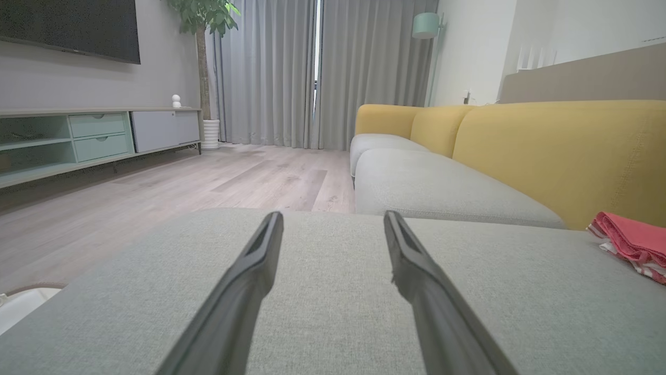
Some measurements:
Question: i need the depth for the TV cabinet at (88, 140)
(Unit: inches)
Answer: about 62.4 inches

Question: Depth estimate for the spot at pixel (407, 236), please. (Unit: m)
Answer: about 0.090 metres

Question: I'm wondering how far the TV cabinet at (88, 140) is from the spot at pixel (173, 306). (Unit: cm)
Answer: about 196.8 centimetres

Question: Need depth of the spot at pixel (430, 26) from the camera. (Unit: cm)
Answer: about 288.8 centimetres

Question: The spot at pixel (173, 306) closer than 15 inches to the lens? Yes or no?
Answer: yes

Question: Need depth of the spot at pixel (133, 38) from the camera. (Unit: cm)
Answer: about 215.9 centimetres

